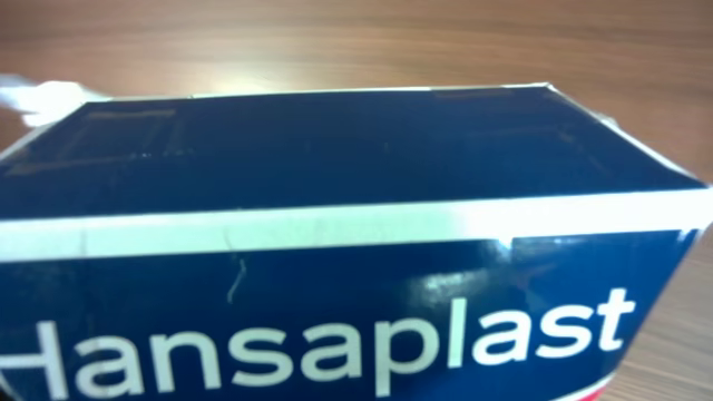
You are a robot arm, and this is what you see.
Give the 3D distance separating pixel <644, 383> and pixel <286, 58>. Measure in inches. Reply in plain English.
Pixel <644, 383> and pixel <286, 58> are 18.1 inches apart.
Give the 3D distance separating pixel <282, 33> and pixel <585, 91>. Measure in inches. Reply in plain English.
Pixel <282, 33> and pixel <585, 91> are 12.6 inches apart.
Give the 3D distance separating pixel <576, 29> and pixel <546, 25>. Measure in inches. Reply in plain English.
Pixel <576, 29> and pixel <546, 25> are 1.0 inches apart.
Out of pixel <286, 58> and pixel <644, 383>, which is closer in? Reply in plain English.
Of pixel <286, 58> and pixel <644, 383>, the one in front from the camera's view is pixel <644, 383>.
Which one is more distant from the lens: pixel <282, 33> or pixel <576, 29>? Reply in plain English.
Between pixel <282, 33> and pixel <576, 29>, the object deeper in the scene is pixel <282, 33>.
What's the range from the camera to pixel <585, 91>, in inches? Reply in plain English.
From where the picture was taken, pixel <585, 91> is about 12.8 inches away.
